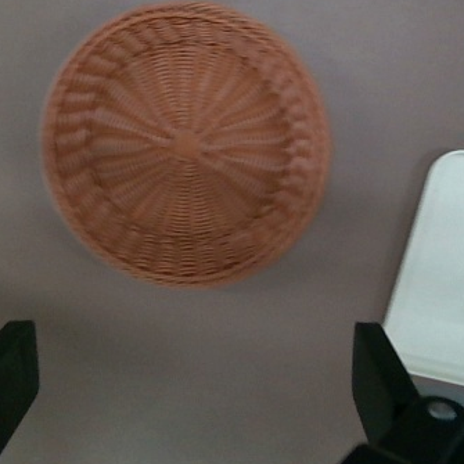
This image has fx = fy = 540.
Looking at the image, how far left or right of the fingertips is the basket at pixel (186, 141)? Left by 43 mm.
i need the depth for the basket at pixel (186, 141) Approx. 585 mm.
